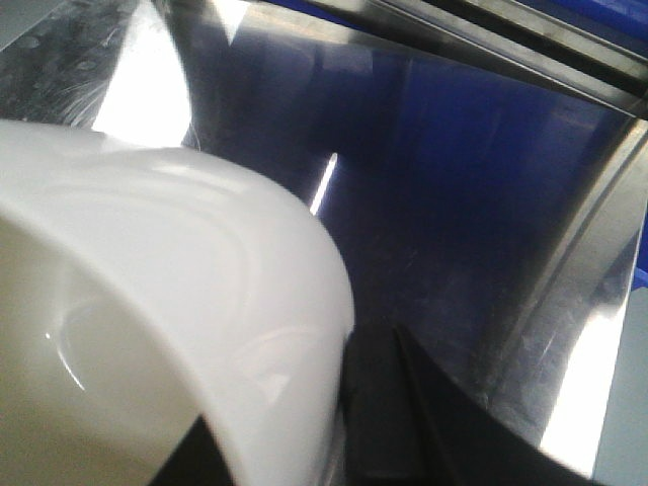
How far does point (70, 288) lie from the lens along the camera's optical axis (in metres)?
0.161

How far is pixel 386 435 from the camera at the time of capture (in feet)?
0.256

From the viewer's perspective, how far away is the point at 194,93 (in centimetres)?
43.6

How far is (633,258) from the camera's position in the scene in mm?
342

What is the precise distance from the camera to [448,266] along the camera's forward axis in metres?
0.341

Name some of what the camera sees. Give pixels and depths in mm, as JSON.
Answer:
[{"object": "white bin", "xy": [153, 305], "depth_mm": 71}]

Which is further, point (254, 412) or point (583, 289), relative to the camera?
point (583, 289)

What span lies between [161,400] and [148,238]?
0.101m

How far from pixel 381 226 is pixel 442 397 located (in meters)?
0.282

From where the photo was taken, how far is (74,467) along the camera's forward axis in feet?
0.513

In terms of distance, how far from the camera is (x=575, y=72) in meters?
0.456

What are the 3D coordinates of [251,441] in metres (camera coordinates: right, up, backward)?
(-0.010, -0.030, -0.071)

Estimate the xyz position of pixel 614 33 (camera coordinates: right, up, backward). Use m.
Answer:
(0.247, 0.165, -0.427)

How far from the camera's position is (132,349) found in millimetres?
163

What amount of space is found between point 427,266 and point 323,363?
0.848ft

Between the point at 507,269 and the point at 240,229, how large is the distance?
11.02 inches

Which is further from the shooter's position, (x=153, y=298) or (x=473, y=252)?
(x=473, y=252)

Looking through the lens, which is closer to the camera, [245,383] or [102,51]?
[245,383]
